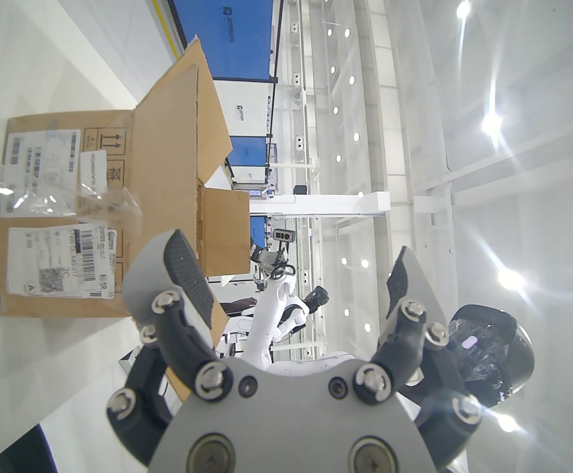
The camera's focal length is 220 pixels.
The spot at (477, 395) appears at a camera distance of 38cm.
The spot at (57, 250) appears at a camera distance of 22cm.
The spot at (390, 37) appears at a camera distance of 517cm.
